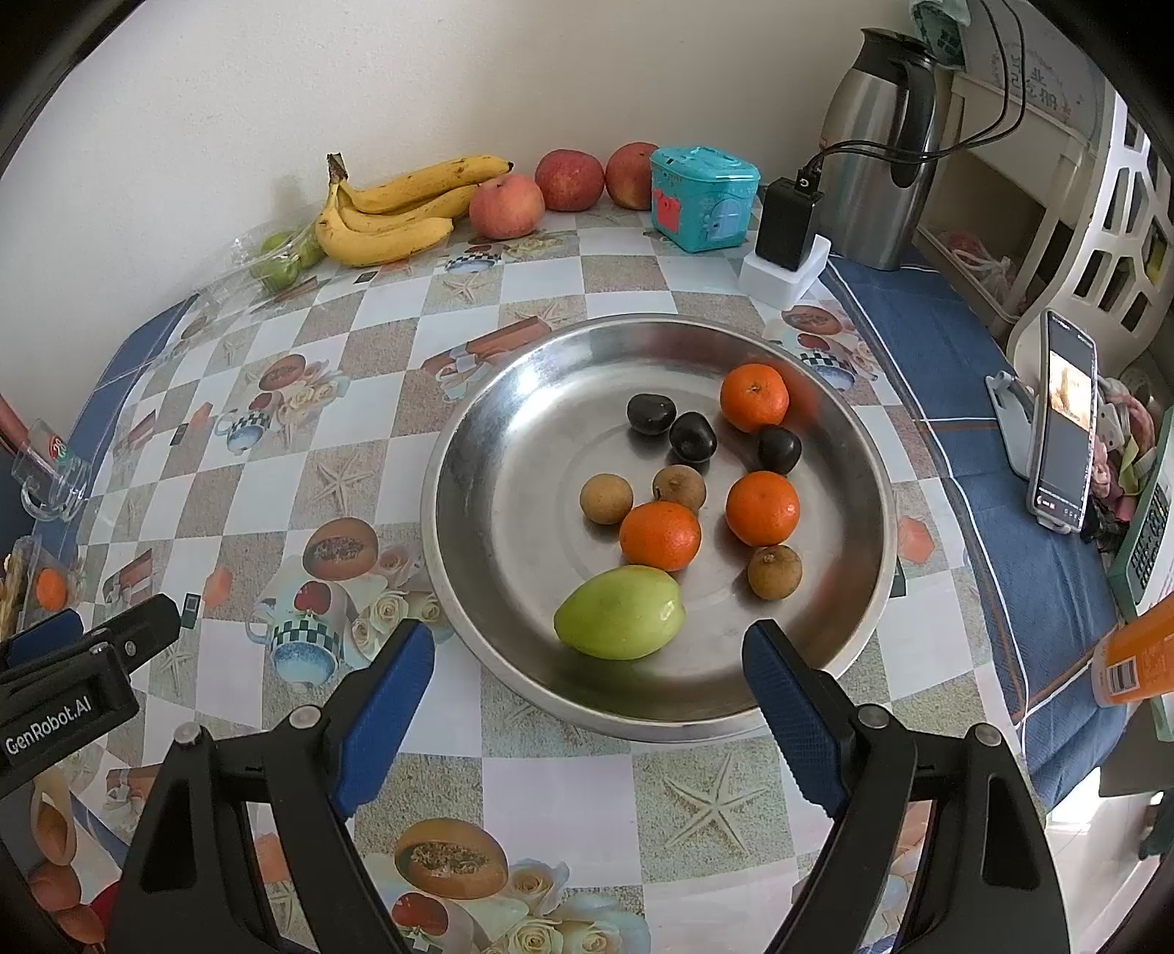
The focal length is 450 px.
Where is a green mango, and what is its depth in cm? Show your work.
Position in the image: (625, 610)
Endpoints: (557, 634), (680, 597)
Size in pixels = sqrt((680 - 557)**2 + (634 - 597)**2) = 128 px
True size ~ 5.3 cm
Depth = focal length * true size / size in pixels = 450 * 5.3 / 128 = 18.6 cm
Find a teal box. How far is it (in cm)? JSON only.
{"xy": [703, 190], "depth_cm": 29.2}
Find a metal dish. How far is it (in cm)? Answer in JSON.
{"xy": [511, 544], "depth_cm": 22.6}
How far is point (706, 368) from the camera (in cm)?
26.6
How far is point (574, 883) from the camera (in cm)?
14.1
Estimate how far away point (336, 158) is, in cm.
32.4
